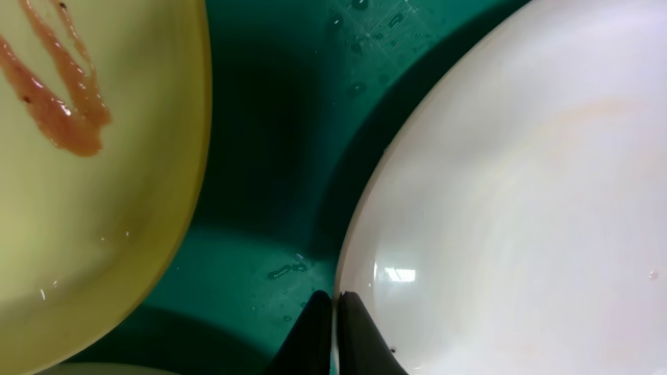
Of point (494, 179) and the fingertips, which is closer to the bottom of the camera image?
The fingertips are closer to the bottom edge than point (494, 179).

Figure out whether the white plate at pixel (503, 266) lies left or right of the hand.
right

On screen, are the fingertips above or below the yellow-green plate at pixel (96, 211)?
In the picture, the fingertips are below the yellow-green plate at pixel (96, 211).

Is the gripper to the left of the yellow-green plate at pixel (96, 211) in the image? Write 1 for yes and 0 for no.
0

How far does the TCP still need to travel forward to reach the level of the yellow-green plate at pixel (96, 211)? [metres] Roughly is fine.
Estimated 0.01 metres.

